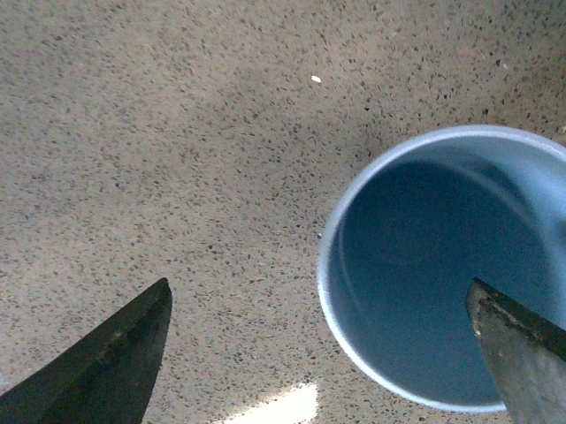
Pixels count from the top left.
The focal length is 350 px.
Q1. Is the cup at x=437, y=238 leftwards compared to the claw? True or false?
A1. False.

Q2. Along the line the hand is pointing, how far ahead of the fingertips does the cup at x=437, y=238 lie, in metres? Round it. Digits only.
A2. 0.08

